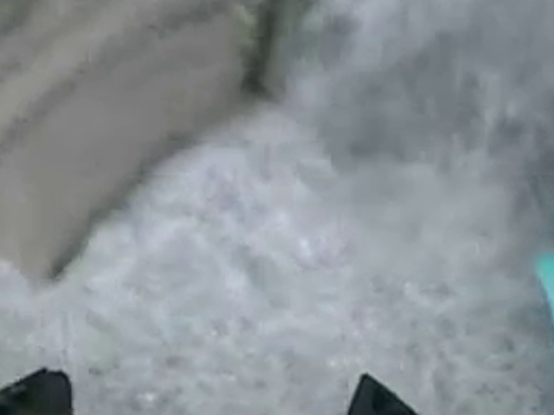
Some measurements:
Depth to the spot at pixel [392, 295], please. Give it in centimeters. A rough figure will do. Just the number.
18
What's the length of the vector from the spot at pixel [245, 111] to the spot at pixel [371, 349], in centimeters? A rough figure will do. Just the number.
5
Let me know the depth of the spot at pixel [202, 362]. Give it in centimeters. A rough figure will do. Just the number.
19
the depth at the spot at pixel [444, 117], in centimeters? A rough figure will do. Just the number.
16
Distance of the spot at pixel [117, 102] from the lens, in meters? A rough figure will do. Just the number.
0.16
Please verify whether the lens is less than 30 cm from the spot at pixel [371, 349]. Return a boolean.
True
